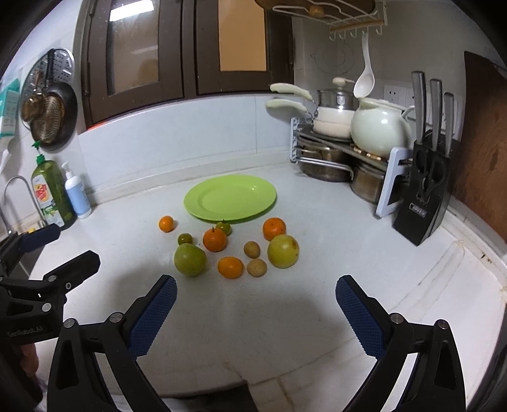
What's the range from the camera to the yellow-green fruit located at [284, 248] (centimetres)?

Looks like 27.4 cm.

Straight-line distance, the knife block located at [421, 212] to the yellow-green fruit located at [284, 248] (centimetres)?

29.4 cm or so.

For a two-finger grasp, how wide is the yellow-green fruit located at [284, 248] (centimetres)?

roughly 4.7 cm

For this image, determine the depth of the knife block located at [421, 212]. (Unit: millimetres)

Somewhere near 285 mm.

